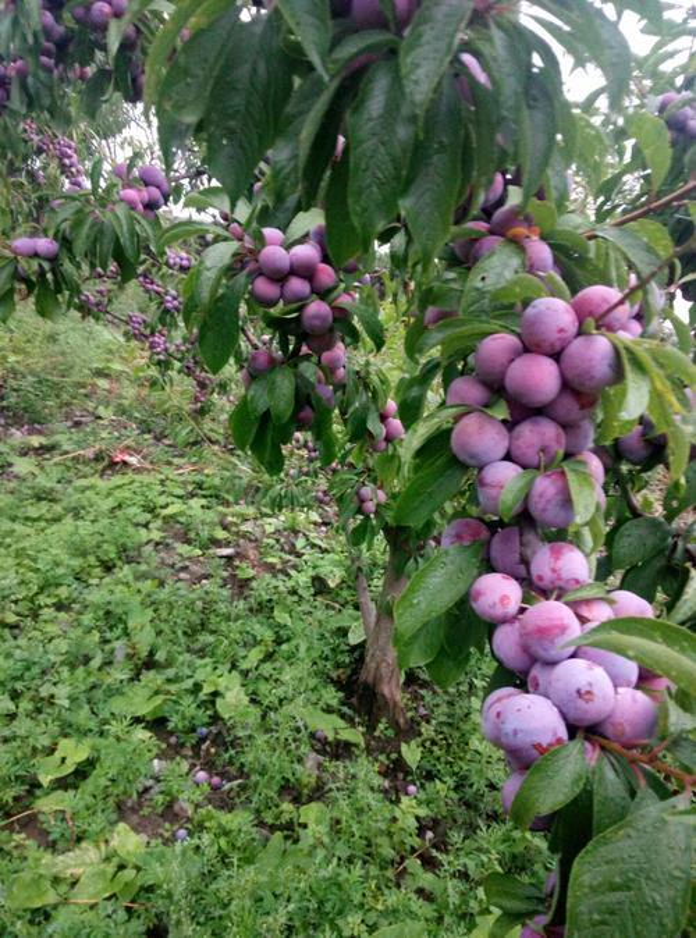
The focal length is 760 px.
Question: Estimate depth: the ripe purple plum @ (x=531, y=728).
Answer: 39.1 cm.

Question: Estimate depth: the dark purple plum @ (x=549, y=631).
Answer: 40.4 cm.

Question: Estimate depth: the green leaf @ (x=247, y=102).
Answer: 40.8 cm.

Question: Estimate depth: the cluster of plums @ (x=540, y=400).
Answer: 45.9 cm.

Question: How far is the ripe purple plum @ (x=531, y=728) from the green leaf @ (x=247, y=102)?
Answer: 36.2 cm.

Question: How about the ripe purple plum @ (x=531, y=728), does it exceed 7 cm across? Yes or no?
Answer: No.

